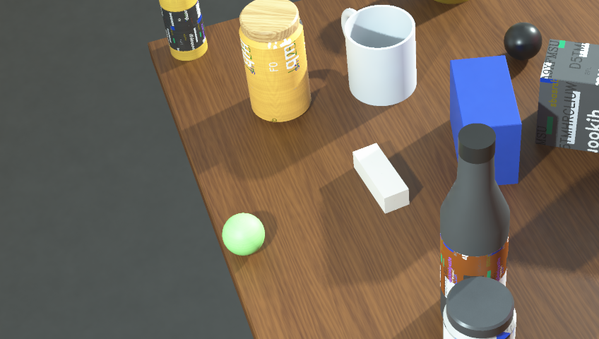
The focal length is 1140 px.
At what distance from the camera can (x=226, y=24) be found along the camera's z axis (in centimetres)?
141.6

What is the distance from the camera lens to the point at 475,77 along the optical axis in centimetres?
117.8

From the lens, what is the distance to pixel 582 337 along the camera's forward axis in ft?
3.439

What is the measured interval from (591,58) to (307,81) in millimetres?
308

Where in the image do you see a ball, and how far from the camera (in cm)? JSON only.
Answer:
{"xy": [523, 41], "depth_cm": 128.8}

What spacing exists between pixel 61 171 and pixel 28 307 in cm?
32.0

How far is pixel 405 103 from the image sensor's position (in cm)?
128.7

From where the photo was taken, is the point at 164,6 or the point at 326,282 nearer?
the point at 326,282

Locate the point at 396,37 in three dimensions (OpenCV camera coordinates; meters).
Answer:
(0.111, -0.151, 1.305)

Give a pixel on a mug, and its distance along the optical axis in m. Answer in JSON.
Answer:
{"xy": [380, 66], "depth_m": 1.245}

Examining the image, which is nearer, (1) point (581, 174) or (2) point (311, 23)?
(1) point (581, 174)

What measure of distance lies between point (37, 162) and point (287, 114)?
3.418 feet

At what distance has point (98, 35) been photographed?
2.442 meters

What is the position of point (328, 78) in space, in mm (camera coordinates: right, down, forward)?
(34, -107, 1329)

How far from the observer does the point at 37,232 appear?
2063 millimetres

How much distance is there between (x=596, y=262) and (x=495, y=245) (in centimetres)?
18.1

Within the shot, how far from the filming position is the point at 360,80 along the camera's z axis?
127.3 cm

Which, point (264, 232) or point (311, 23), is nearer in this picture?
point (264, 232)

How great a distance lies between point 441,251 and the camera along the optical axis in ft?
3.320
